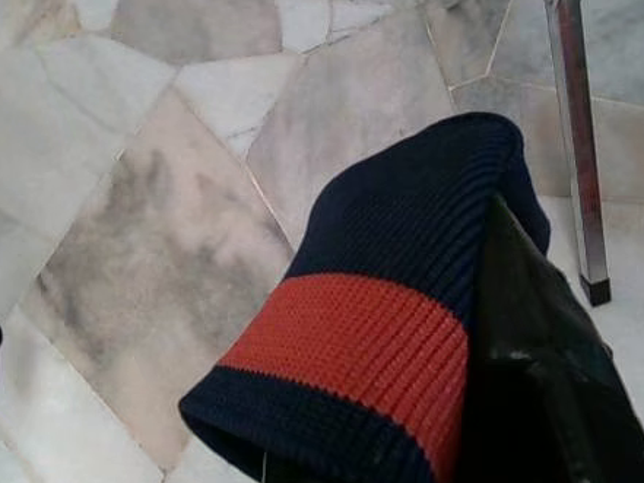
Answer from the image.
What distance separates the navy-red garment at pixel x=365, y=334 from the camera?
A) 2.3 inches
B) 1.0 inches
C) 1.5 inches
D) 0.7 inches
A) 2.3 inches
In the actual world, point x=46, y=365 is how far from the navy-red garment at pixel x=365, y=334?
A) 32.2 inches
B) 18.5 inches
C) 10.7 inches
D) 6.1 inches
A) 32.2 inches
If I'm looking through this camera, how far away is point x=16, y=197?
A) 55.2 inches
B) 21.3 inches
C) 34.3 inches
C) 34.3 inches
Looking at this photo, what's the depth of point x=37, y=181?
A) 24.0 inches
B) 34.2 inches
B) 34.2 inches
Please tell me the depth of point x=278, y=67 as seen from the camera.
A) 18.2 inches
B) 32.7 inches
B) 32.7 inches
What's the depth of point x=46, y=365 in this frame?
A) 30.6 inches
B) 45.2 inches
A) 30.6 inches
Find the depth of point x=339, y=32.
A) 139.5 inches
B) 32.4 inches
C) 289.3 inches
D) 67.3 inches
B) 32.4 inches
What is the depth value of point x=190, y=0?
A) 35.5 inches
B) 21.4 inches
A) 35.5 inches
